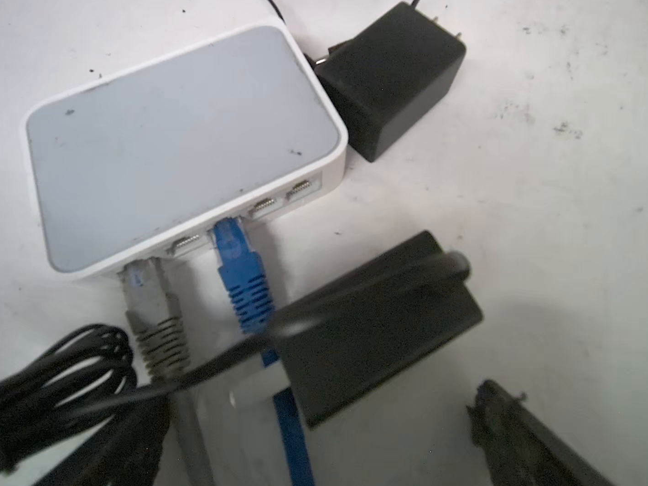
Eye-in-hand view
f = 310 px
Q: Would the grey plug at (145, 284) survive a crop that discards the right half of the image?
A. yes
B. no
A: A.
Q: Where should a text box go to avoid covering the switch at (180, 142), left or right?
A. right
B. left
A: A.
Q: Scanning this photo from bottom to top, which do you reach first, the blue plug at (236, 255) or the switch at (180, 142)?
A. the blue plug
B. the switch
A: A.
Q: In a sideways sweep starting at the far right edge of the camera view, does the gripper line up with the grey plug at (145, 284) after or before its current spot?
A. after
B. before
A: A.
